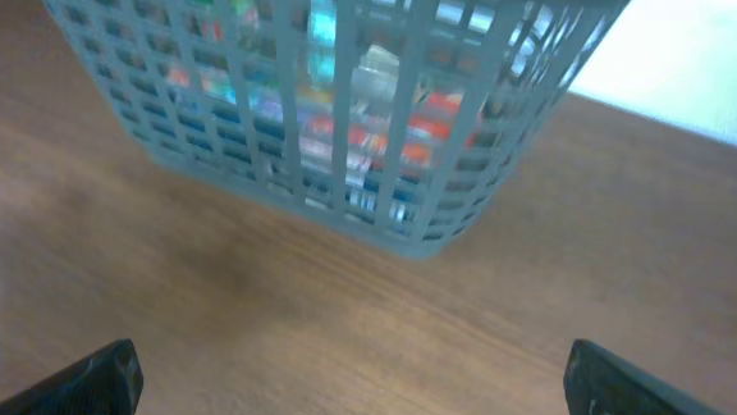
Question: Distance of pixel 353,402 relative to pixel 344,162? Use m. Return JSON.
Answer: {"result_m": 0.175}

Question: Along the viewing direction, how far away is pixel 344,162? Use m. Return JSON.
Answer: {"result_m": 0.298}

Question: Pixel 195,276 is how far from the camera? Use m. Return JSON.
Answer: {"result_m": 0.350}

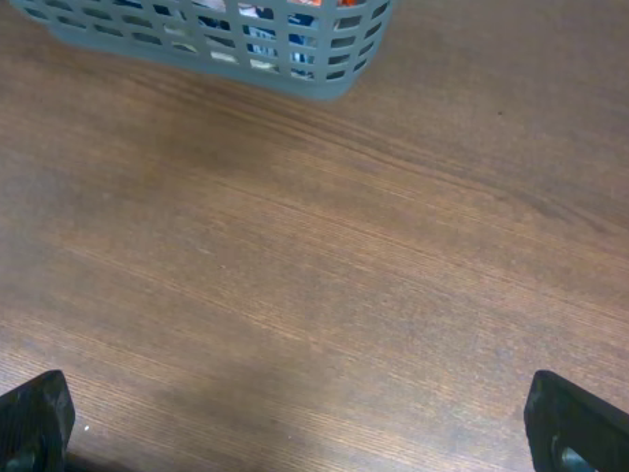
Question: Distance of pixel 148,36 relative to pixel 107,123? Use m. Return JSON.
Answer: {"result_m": 0.091}

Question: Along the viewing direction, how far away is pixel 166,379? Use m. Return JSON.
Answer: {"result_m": 0.352}

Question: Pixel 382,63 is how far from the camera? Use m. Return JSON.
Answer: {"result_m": 0.451}

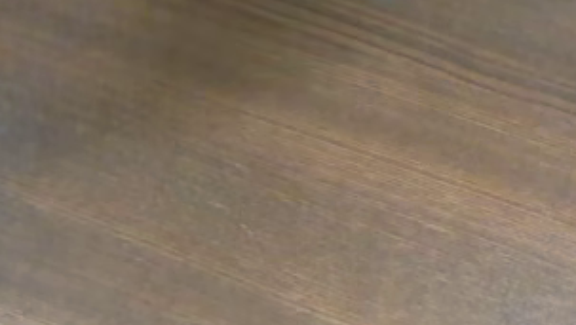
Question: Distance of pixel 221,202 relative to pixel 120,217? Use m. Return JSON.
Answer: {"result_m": 0.063}

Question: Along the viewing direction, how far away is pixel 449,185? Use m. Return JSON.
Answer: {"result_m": 0.385}

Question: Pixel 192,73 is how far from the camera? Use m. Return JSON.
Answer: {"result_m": 0.426}

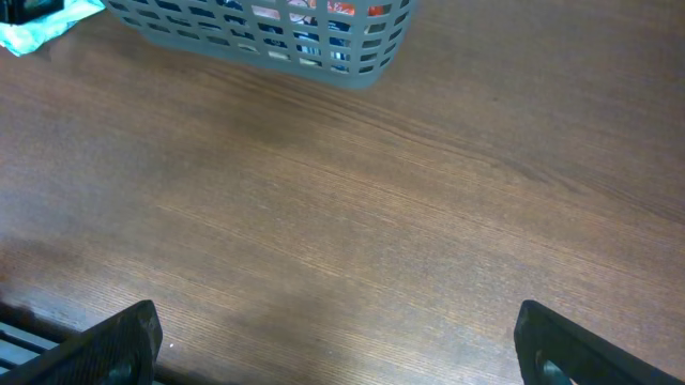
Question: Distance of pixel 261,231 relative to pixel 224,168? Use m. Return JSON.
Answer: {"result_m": 0.088}

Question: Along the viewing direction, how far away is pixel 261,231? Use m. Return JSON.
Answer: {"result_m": 0.379}

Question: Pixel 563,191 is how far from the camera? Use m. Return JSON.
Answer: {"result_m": 0.399}

